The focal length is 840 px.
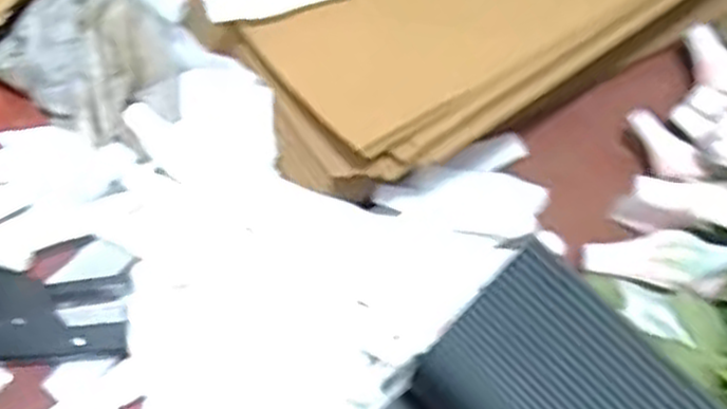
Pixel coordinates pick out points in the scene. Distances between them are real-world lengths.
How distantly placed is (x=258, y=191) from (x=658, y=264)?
0.801ft

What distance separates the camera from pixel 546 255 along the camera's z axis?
32.2 centimetres

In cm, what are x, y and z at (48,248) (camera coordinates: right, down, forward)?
(-20.2, 2.9, 52.5)

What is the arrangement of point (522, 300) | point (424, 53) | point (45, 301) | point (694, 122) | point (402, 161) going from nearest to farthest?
point (522, 300) < point (402, 161) < point (45, 301) < point (694, 122) < point (424, 53)

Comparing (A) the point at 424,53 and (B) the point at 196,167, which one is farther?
(A) the point at 424,53

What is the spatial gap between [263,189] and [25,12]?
209 mm

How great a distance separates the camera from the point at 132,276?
521 mm

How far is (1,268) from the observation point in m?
0.525

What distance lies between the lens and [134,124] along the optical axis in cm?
52.0

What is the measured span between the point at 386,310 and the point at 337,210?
0.069m

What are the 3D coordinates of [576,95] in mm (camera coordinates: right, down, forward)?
(149, -77, 606)

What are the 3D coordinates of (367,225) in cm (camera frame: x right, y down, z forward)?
(0.2, 1.3, 53.0)

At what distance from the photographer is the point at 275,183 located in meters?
0.524

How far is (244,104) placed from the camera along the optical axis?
1.722 feet

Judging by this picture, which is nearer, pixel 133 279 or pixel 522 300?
pixel 522 300

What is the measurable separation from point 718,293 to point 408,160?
21.7cm

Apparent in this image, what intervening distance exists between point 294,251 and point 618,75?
0.272m

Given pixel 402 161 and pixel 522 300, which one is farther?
pixel 402 161

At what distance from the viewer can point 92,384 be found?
50.7cm

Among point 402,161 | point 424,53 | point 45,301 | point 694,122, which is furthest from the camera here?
point 424,53

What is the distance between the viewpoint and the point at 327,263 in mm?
517

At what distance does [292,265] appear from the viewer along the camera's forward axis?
0.515 metres

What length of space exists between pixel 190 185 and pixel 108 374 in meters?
0.127
